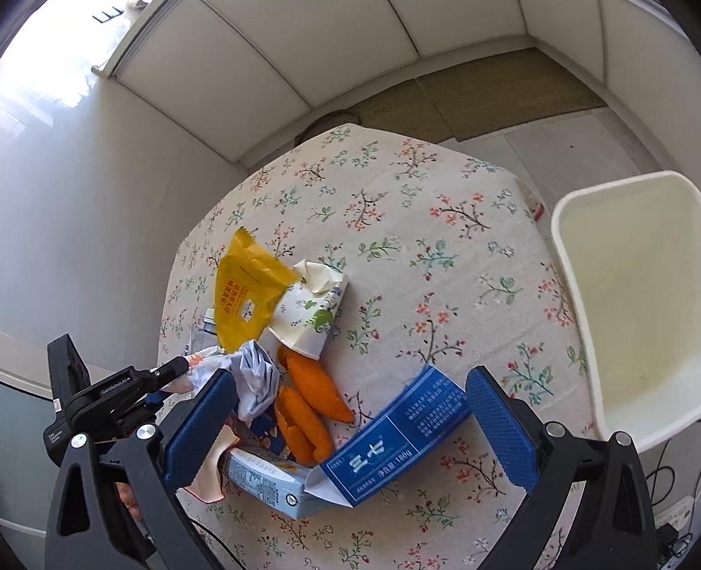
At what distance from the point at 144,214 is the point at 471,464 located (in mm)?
871

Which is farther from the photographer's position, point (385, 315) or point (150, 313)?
point (150, 313)

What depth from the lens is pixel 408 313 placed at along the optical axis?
23.5cm

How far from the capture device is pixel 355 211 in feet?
1.009

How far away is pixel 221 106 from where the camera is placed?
29.42 inches

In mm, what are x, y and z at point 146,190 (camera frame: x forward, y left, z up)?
(631, 593, 281)

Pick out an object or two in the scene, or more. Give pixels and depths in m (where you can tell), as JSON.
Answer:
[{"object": "squashed paper cup", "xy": [310, 311], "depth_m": 0.248}, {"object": "white waste bin", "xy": [640, 311]}, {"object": "pale blue milk-style carton", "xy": [264, 480], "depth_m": 0.182}, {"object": "table", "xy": [402, 228], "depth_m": 0.268}]

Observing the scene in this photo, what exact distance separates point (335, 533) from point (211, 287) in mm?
366

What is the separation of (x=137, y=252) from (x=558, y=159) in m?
1.030

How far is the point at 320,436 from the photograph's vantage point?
8.53 inches

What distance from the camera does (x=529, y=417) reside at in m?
0.072

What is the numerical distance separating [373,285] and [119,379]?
24.8cm

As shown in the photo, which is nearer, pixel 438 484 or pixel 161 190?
pixel 438 484

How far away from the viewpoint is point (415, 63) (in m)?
0.687

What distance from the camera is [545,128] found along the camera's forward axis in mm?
475

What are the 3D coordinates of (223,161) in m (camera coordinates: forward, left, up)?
(0.958, 0.497, 0.490)

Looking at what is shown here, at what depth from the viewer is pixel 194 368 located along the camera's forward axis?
241 mm

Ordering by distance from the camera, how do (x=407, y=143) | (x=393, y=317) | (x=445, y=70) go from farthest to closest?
(x=445, y=70) → (x=407, y=143) → (x=393, y=317)
